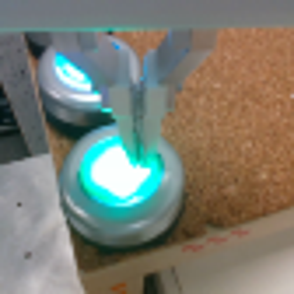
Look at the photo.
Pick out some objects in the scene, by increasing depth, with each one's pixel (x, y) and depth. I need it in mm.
- round silver push light: [113, 201]; 182 mm
- round silver push light: [68, 96]; 219 mm

